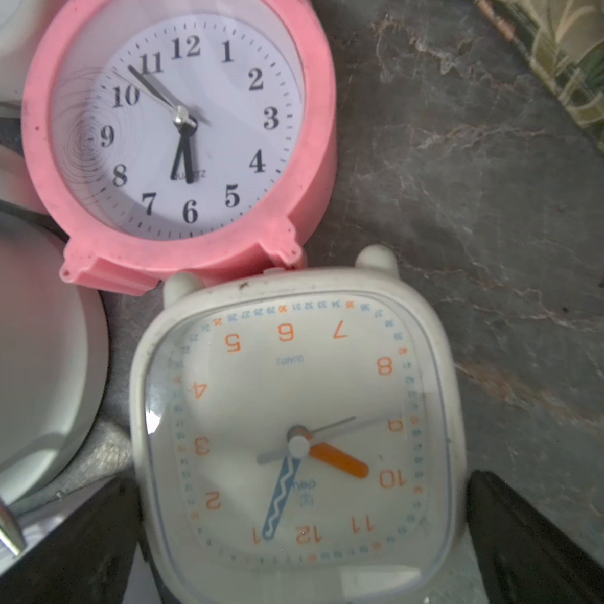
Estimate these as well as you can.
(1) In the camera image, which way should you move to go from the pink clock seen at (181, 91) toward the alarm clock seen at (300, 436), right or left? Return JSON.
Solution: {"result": "right"}
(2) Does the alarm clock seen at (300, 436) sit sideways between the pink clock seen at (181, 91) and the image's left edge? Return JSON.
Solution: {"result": "no"}
